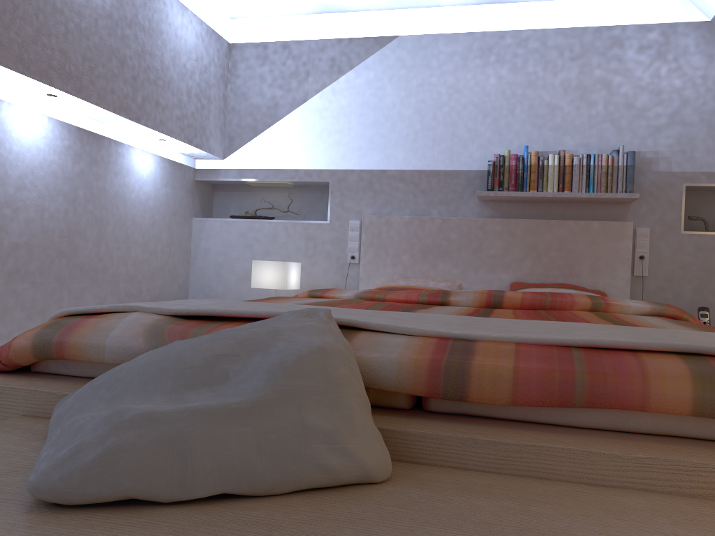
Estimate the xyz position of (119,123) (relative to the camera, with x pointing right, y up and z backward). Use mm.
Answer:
(-1316, 798, -3428)

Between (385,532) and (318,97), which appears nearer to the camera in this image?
(385,532)

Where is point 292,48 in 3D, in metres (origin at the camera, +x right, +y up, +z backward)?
(-0.45, 1.53, -4.30)

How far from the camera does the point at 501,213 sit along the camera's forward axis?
394 centimetres

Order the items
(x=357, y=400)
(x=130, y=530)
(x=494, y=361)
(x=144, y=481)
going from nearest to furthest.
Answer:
1. (x=130, y=530)
2. (x=144, y=481)
3. (x=357, y=400)
4. (x=494, y=361)

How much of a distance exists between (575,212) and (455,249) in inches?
30.3

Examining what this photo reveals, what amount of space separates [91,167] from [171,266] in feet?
3.30

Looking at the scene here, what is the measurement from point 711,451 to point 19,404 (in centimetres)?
123

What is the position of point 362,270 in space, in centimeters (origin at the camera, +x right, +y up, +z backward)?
(3, -2, -405)

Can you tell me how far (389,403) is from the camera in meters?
1.15

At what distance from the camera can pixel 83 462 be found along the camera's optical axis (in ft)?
2.51

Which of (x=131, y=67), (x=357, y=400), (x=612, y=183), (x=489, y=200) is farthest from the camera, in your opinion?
(x=489, y=200)

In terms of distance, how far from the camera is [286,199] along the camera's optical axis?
461 centimetres

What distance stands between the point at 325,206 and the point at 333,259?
0.52 meters

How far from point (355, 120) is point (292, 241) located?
0.93 m

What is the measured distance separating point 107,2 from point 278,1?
1310 millimetres

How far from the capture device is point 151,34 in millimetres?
3477

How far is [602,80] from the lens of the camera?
3.81m

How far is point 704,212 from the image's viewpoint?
12.9 feet

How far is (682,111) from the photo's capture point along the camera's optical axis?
3695 mm

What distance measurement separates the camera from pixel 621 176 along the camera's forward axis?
11.8 ft

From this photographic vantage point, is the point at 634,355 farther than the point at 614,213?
No
